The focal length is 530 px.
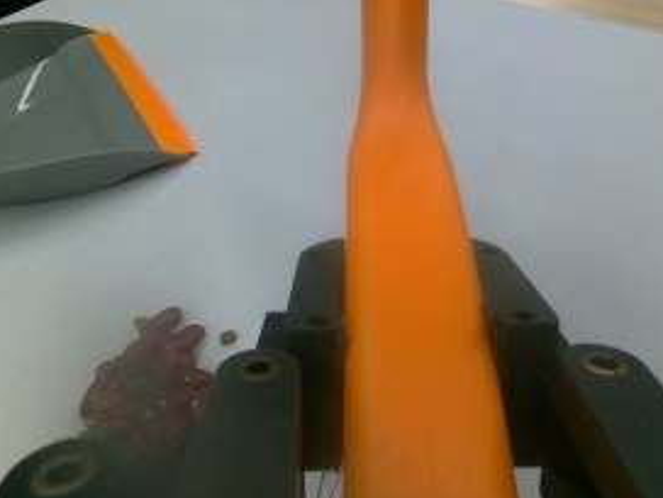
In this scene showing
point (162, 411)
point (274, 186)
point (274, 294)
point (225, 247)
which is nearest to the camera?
point (162, 411)

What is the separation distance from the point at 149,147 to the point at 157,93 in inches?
2.38

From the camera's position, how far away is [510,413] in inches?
3.04

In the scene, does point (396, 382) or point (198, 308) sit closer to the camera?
point (396, 382)

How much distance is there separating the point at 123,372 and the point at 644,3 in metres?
0.39

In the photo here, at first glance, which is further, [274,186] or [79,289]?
[274,186]

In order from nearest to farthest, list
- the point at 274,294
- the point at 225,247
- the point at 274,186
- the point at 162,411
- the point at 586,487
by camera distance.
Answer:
the point at 586,487, the point at 162,411, the point at 274,294, the point at 225,247, the point at 274,186

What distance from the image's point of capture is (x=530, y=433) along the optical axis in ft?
0.25

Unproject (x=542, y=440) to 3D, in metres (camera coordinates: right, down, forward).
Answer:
(0.030, 0.027, 0.074)

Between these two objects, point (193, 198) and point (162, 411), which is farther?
point (193, 198)

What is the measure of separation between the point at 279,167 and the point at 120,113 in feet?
0.35

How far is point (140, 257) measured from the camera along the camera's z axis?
8.80 inches

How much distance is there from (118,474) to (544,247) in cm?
17.5

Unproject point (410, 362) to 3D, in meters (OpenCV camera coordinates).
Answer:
(0.012, 0.017, 0.078)

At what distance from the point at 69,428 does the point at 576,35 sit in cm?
31.3

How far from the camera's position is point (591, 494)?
0.196 ft

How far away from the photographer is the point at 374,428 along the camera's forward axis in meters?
0.07

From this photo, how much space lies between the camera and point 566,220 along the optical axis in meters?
0.20

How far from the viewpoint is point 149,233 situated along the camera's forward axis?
233 mm

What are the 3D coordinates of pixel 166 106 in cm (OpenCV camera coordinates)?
(-9.2, -8.0, 29.8)

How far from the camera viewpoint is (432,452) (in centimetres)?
6.7

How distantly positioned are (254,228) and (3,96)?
0.22m

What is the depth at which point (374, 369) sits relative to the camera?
7.7 centimetres
